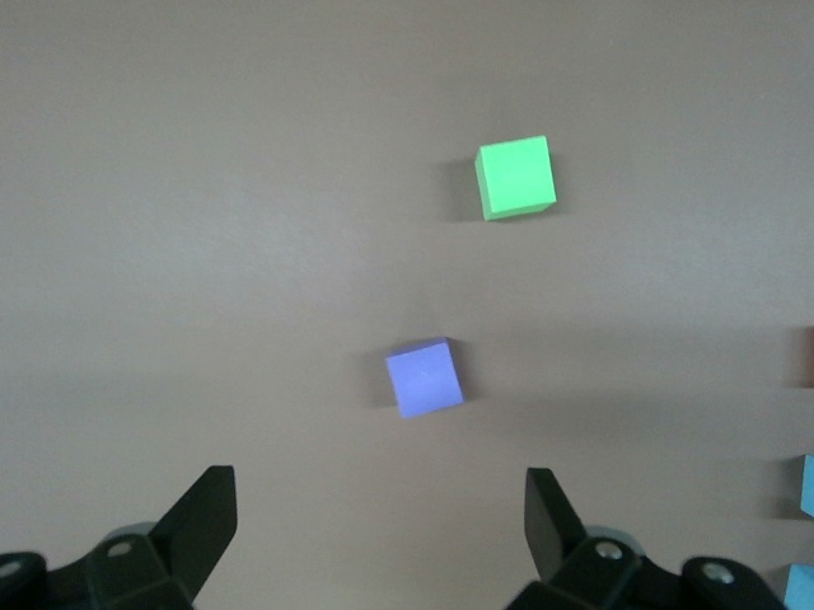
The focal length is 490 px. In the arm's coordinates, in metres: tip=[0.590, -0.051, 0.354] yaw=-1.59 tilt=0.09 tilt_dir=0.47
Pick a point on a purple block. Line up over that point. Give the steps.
Purple block: pixel (422, 369)
Going straight down, the gripper lands at: (414, 372)
Offset right in the image ≈ 0.009 m
Offset up in the image ≈ 0.003 m
Image right, in the arm's axes = (cos(yaw), sin(yaw)) = (cos(-1.59), sin(-1.59)) = (-0.019, -1.000)
Image up, in the arm's axes = (-sin(yaw), cos(yaw)) = (1.000, -0.019)
Move = offset right * image right + offset up * image up = 0.009 * (-0.019, -1.000) + 0.003 * (1.000, -0.019) = (0.003, -0.009) m
Goal = tip + move = (0.590, -0.051) + (0.003, -0.009) = (0.593, -0.060) m
Length of the move = sqrt(0.003^2 + (-0.009)^2) = 0.009 m
Lined up to begin with (within 0.02 m)? 0.009 < 0.02, so yes
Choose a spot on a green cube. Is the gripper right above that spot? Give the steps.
Green cube: pixel (515, 181)
Going straight down, the gripper lands at: (414, 372)
Offset right in the image ≈ 0.097 m
Offset up in the image ≈ 0.175 m
Image right, in the arm's axes = (cos(yaw), sin(yaw)) = (cos(-1.59), sin(-1.59)) = (-0.019, -1.000)
Image up, in the arm's axes = (-sin(yaw), cos(yaw)) = (1.000, -0.019)
Move = offset right * image right + offset up * image up = 0.097 * (-0.019, -1.000) + 0.175 * (1.000, -0.019) = (0.173, -0.100) m
Goal = tip + move = (0.590, -0.051) + (0.173, -0.100) = (0.763, -0.151) m
Length of the move = sqrt(0.173^2 + (-0.100)^2) = 0.200 m
Lined up (within 0.02 m)? 0.200 >= 0.02, so no
